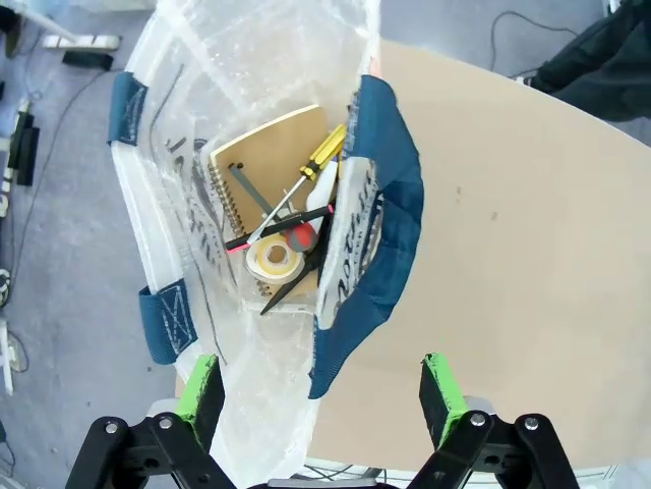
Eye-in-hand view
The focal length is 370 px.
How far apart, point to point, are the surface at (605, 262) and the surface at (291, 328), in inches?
~18.6 inches
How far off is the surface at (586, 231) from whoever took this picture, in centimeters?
43.9 centimeters or so.
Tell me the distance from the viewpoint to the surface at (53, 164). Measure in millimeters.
I'd estimate 1379 millimeters.
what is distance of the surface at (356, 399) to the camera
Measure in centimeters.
Somewhere near 48.2 centimeters.
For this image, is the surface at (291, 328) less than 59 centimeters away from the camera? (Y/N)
Y
